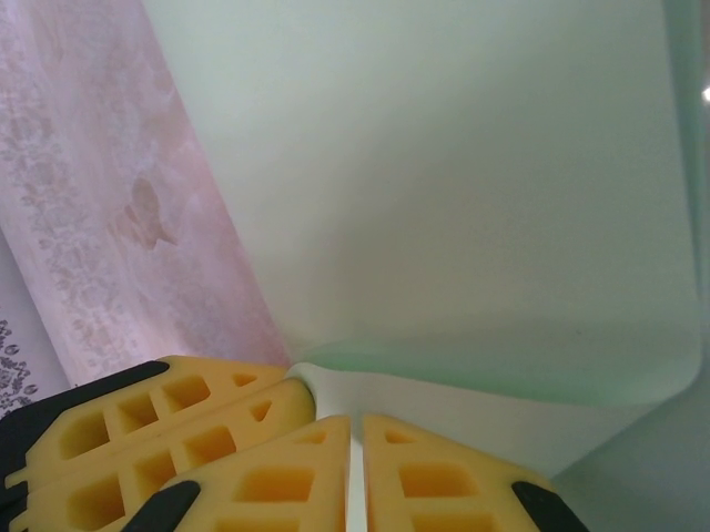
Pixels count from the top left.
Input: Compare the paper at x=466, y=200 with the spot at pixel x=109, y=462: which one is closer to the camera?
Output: the paper at x=466, y=200
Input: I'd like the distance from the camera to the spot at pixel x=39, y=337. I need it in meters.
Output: 0.56 m
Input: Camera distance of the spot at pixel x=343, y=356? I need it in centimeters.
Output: 10 cm
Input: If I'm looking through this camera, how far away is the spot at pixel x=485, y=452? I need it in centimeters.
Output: 8 cm
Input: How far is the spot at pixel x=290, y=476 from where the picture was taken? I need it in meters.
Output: 0.07 m
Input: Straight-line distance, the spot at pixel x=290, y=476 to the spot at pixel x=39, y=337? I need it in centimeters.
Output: 63 cm
